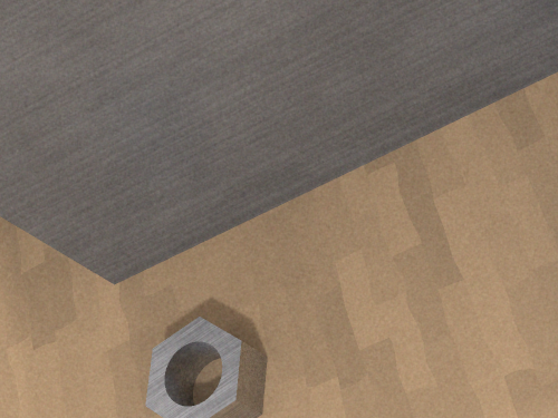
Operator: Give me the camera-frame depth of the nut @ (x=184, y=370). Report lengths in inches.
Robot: 19.1 in
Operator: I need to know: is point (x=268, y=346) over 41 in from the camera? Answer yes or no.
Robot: no
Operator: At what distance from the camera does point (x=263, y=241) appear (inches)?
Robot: 19.8 in
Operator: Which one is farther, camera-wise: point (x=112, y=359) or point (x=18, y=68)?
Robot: point (x=112, y=359)
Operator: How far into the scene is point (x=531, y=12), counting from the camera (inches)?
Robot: 17.2 in
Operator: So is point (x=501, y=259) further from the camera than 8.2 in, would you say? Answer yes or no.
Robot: yes
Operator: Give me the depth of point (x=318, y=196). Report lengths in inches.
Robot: 19.6 in
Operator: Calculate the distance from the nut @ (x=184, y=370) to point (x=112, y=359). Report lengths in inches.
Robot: 1.7 in
